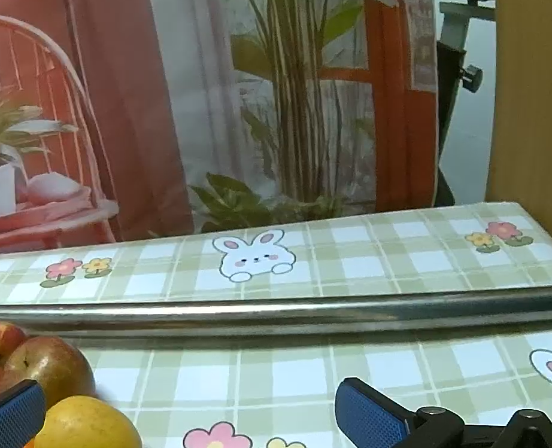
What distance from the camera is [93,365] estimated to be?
30.4 cm

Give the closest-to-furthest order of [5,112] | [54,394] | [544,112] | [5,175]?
[54,394] → [544,112] → [5,112] → [5,175]

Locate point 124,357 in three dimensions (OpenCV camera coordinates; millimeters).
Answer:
(-111, 99, 310)

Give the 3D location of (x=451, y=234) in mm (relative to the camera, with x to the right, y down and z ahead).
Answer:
(181, 6, 439)

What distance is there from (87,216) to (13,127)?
0.182 meters

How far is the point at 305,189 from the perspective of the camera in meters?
0.669

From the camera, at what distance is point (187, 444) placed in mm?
243

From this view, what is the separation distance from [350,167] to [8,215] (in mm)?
536

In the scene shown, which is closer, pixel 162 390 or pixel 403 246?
pixel 162 390

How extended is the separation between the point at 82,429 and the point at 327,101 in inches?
20.58

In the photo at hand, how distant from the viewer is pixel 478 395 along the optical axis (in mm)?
260

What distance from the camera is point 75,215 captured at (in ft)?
2.120

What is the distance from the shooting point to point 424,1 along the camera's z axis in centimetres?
55.4

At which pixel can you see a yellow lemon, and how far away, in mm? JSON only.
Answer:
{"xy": [90, 444], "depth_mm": 193}

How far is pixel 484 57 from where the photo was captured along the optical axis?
0.789 meters

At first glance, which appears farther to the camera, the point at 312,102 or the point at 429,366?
the point at 312,102

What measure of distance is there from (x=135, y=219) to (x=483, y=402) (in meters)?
0.557

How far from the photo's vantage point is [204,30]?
0.549 meters
